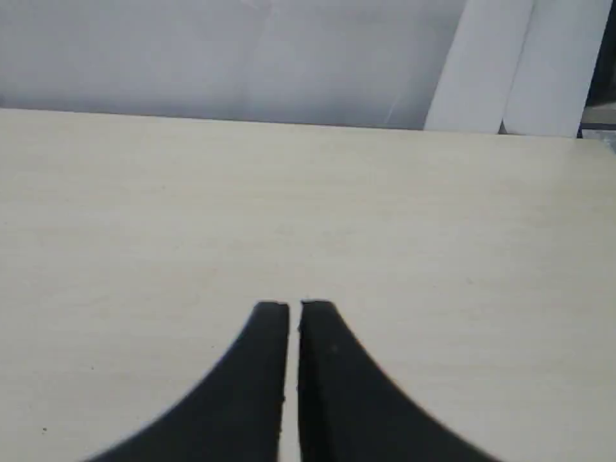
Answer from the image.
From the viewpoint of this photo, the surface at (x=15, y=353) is 34.3 centimetres away.
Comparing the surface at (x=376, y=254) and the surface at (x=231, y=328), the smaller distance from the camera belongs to the surface at (x=231, y=328).
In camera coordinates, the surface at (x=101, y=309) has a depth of 38.5 centimetres.
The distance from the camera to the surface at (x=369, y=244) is 49.7 centimetres.
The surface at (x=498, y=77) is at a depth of 72.4 centimetres.
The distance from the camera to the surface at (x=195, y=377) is 34.7 centimetres.
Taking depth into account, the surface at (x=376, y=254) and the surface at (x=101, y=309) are 22.3 centimetres apart.
